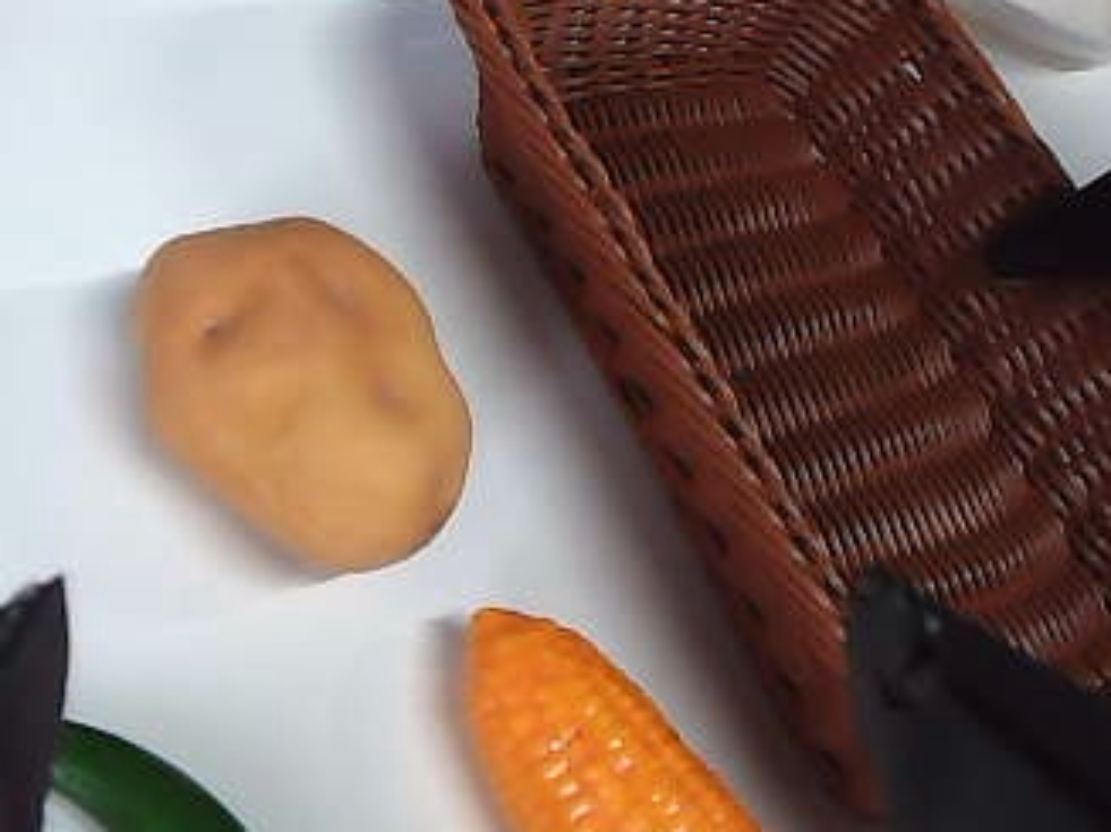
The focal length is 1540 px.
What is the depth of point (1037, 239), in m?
0.461
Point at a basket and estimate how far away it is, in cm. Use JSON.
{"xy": [755, 147], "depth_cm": 51.2}
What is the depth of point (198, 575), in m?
0.364
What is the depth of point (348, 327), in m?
0.344
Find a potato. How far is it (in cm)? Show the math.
Position in the image: (293, 375)
Opposite edges: (159, 250), (450, 511)
Span in the image = √((450 - 159)² + (511 - 250)²) = 391 px
Actual span ≈ 8.9 cm
Distance = focal length · actual span / span in the image = 1540 · 8.9 / 391 = 35.1 cm
